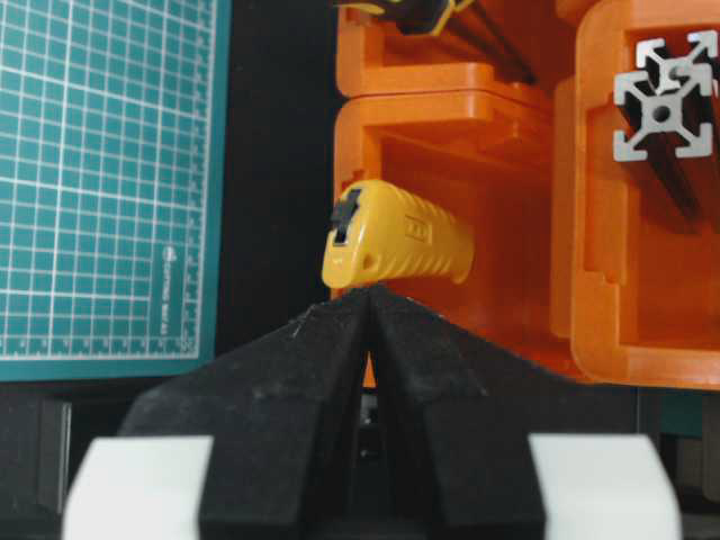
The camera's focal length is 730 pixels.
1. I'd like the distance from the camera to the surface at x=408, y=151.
About 0.295 m.
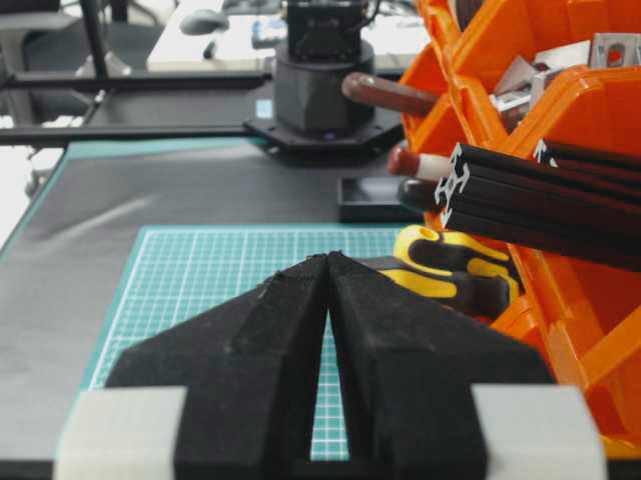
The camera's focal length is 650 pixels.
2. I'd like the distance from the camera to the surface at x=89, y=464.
About 0.064 m.
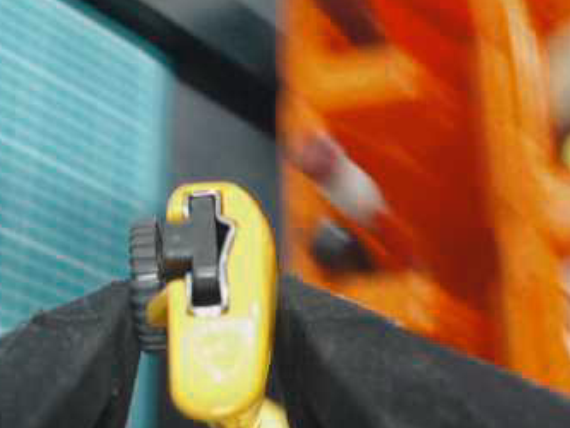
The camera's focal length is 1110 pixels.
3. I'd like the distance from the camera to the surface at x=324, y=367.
About 0.119 m.
